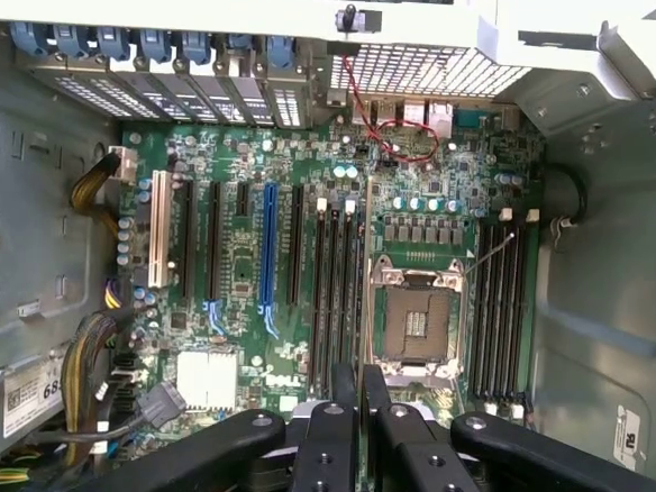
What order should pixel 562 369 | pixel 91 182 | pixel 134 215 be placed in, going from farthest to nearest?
1. pixel 134 215
2. pixel 562 369
3. pixel 91 182

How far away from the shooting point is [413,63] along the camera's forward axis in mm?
244

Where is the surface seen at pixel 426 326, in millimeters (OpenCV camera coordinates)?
(75, 62, 341)

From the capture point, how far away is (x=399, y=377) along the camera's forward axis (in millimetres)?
339

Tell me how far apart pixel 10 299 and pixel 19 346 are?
0.029m

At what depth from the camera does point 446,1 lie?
28.8 cm

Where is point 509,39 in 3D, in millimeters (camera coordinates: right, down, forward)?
(82, -93, 200)

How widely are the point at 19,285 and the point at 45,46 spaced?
0.126 m

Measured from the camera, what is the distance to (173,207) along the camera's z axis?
33.1cm

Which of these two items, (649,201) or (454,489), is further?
(649,201)

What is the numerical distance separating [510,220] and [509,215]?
0.066ft

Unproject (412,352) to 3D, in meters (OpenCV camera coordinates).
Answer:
(0.065, 0.082, 0.341)

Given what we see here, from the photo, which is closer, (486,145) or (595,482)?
(595,482)

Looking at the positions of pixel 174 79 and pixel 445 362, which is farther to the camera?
pixel 445 362

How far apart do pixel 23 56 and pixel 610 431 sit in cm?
38.2

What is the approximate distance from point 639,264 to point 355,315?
0.599ft

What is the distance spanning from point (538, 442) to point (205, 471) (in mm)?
69

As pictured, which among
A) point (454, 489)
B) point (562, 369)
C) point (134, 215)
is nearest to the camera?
point (454, 489)

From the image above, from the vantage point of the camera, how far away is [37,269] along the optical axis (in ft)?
0.820

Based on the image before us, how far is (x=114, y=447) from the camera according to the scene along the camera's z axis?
314 millimetres

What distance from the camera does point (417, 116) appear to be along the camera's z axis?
1.007ft

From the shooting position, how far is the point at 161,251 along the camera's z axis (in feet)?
1.043

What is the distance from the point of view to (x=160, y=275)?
0.318m
